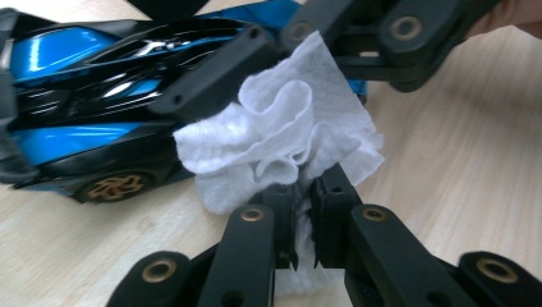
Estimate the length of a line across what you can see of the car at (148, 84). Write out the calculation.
Physical span ≈ 6.5 cm
Edges: (147, 20), (152, 187)
Apparent span = √((152 − 147)² + (187 − 20)²) = 167 px
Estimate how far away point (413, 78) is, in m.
0.063
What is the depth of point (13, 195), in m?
0.099
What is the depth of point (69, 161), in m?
0.079
